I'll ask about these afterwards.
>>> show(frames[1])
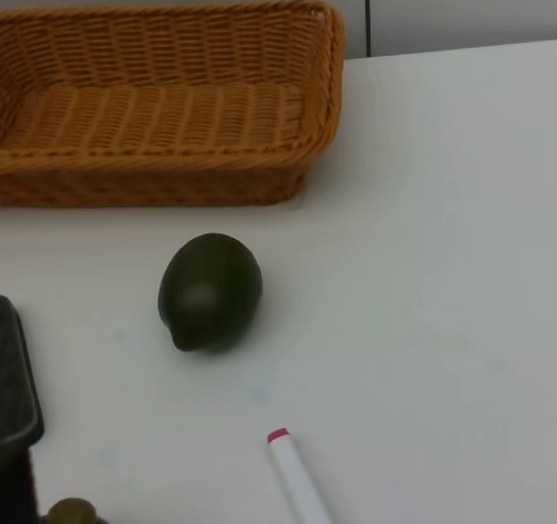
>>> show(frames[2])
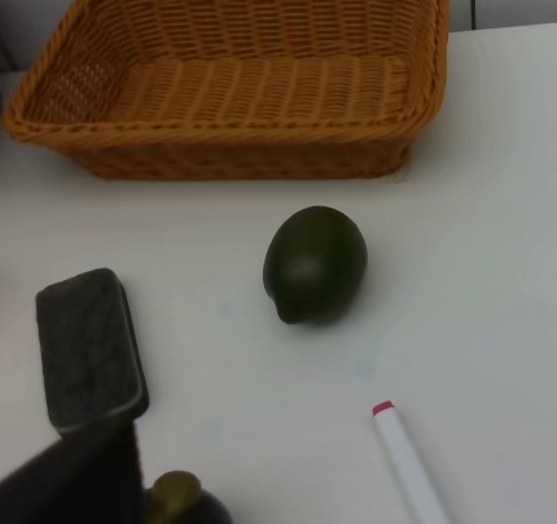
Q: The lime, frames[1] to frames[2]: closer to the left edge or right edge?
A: Right edge.
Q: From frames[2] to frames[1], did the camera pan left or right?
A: Right.
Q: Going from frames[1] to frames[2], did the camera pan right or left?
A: Left.
